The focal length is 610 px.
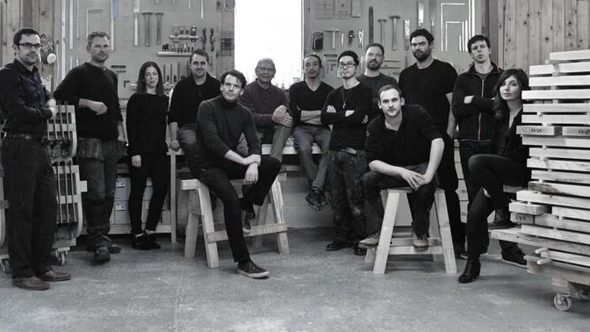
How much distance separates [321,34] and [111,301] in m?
3.55

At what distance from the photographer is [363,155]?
163 inches

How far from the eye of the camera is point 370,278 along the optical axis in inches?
134

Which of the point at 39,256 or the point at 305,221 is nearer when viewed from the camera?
the point at 39,256

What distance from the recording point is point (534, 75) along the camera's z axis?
9.72 feet

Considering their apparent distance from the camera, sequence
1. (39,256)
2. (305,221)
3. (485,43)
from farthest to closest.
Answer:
(305,221), (485,43), (39,256)

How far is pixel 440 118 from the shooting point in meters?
4.16

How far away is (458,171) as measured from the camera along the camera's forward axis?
16.0 ft

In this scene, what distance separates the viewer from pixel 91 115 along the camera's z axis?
3980 millimetres

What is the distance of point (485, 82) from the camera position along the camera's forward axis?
395 cm

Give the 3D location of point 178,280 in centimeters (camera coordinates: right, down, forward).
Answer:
(-65, 64, 336)

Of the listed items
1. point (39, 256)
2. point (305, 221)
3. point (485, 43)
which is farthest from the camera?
point (305, 221)

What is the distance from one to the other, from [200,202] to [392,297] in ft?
4.46

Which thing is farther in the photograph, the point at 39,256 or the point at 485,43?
the point at 485,43

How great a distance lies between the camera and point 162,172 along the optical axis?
4399 millimetres

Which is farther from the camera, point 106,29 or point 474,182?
point 106,29

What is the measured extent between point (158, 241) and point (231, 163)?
130 centimetres

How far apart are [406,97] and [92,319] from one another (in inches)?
102

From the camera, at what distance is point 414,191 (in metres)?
3.54

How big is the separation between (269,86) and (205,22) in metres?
1.31

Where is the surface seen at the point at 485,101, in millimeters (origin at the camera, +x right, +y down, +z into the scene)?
(1181, -400, 3779)

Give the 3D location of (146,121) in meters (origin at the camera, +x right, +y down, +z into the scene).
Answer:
(-1.07, -0.32, 4.31)

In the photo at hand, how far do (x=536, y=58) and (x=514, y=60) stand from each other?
22 centimetres
